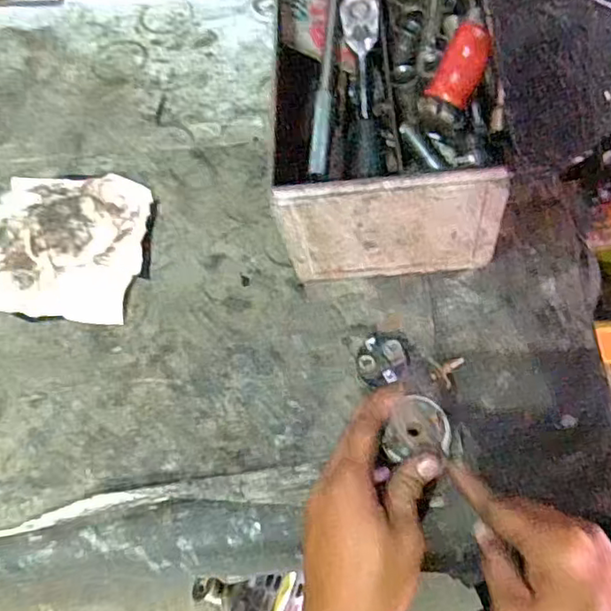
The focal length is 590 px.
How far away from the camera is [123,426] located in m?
0.557

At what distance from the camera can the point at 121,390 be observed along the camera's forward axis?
570mm

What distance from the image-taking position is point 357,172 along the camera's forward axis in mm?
577

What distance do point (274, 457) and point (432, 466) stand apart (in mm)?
160

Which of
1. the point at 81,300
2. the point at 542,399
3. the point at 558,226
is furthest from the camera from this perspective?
the point at 81,300

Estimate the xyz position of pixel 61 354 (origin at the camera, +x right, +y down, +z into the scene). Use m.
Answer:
(-0.228, 0.045, 0.593)

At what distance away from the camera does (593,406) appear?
0.479 meters

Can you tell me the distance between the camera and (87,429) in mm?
562

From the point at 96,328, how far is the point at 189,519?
0.673 feet

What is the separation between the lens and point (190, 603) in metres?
1.012

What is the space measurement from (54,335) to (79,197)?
153mm

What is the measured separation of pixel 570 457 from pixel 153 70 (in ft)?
2.095

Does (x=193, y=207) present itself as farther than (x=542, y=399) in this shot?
Yes

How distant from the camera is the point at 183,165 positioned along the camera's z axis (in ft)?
2.187

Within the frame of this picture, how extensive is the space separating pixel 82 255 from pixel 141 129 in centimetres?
17.4

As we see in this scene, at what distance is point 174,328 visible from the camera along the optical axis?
1.921 feet

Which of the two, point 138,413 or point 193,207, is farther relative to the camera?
point 193,207

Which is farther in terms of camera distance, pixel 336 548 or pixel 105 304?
pixel 105 304

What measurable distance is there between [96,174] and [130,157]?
4.0 cm

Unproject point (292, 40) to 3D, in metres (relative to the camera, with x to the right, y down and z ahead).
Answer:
(-0.012, -0.263, 0.573)

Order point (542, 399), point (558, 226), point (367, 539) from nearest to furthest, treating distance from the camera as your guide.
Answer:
point (367, 539)
point (542, 399)
point (558, 226)

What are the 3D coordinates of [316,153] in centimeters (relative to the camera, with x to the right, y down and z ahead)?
(1.1, -13.9, 53.2)

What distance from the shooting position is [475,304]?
1.764ft
